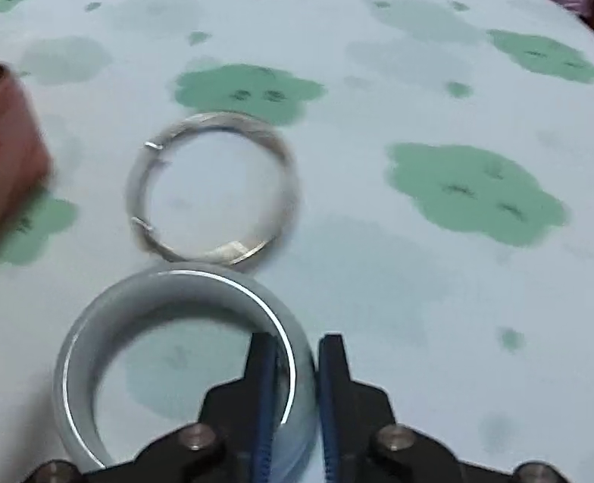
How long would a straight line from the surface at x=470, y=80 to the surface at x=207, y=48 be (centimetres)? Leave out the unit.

13.2

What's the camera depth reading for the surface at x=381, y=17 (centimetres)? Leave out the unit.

23.5

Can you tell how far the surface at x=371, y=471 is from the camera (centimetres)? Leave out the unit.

7.5

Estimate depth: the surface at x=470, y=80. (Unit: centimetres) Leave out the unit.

20.5

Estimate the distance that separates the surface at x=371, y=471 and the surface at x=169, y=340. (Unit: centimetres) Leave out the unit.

8.0

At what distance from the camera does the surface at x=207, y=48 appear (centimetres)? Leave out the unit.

21.9

